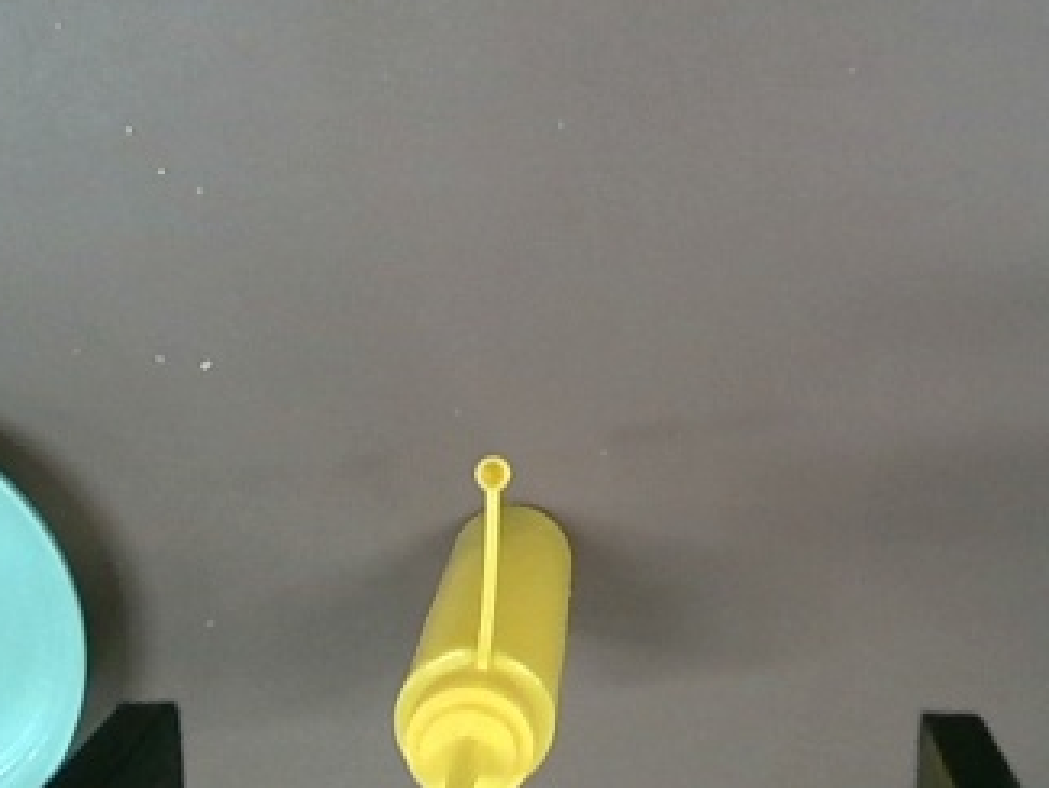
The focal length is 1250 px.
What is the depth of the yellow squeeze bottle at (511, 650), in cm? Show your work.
Actual size: about 4.3 cm
Endpoints: (427, 622), (558, 667)
Size in pixels = sqrt((558 - 427)^2 + (667 - 622)^2) = 139 px
Depth = focal length * actual size / size in pixels = 1250 * 4.3 / 139 = 38.7 cm
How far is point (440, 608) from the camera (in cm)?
40.3
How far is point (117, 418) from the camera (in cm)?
49.3
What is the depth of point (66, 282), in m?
0.485
